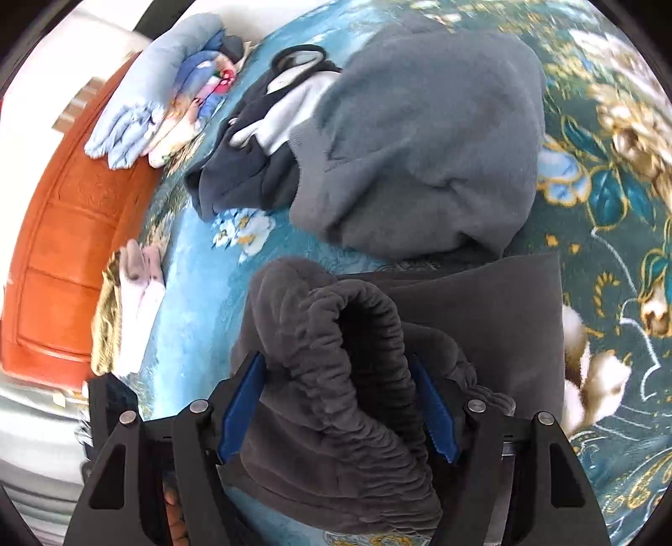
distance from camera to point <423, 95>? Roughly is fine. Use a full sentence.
Point <423, 95> appears at a camera distance of 0.13 m.
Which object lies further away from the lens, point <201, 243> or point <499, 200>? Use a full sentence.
Comparing point <499, 200> and point <201, 243>, the more distant object is point <201, 243>.
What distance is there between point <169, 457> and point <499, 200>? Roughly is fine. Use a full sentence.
The direct distance between point <169, 457> and point <499, 200> works out to 0.21 m.
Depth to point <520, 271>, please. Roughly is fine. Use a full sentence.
The scene depth at point <520, 271> is 0.11 m.
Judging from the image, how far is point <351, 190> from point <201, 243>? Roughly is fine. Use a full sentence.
A string stretched from point <351, 190> to point <201, 243> would measure 0.34 m.
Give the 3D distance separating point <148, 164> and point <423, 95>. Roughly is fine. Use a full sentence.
Going straight from point <148, 164> to point <423, 95> covers 1.08 m.
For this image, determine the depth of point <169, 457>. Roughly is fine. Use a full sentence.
The range from the camera to point <169, 457> is 0.06 m.
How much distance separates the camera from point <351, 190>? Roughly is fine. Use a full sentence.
The depth of point <351, 190> is 0.19 m.
